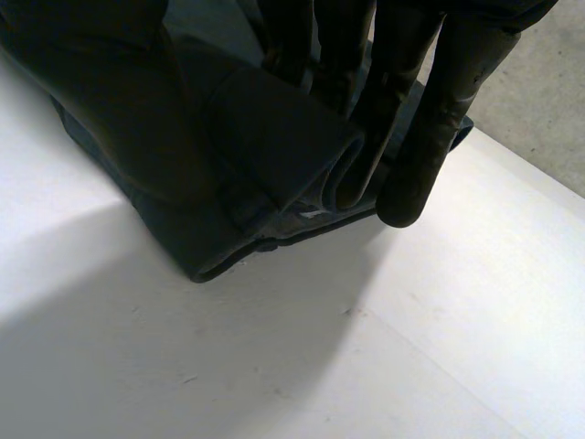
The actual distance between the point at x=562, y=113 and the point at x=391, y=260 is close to 52 centimeters.
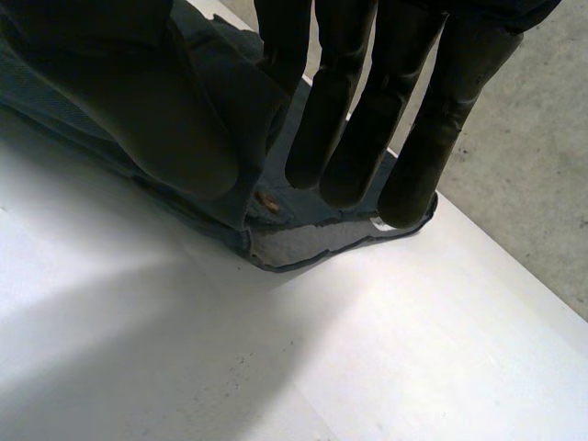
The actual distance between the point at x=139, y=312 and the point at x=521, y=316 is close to 41 centimeters.
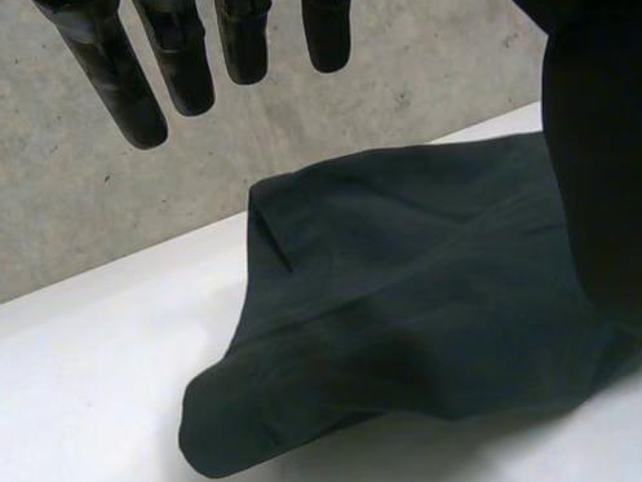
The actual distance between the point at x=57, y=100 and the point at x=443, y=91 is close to 52 centimeters.
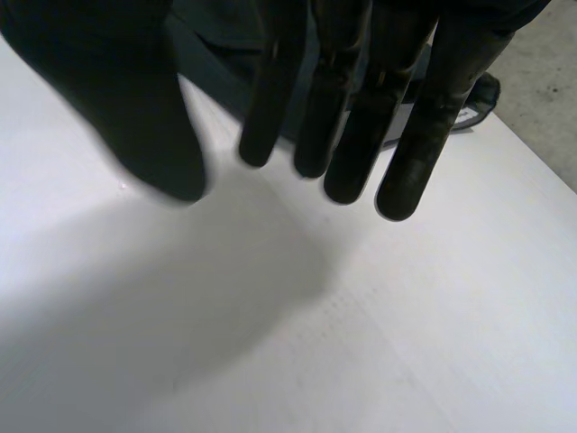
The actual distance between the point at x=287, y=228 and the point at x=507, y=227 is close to 25 centimeters.
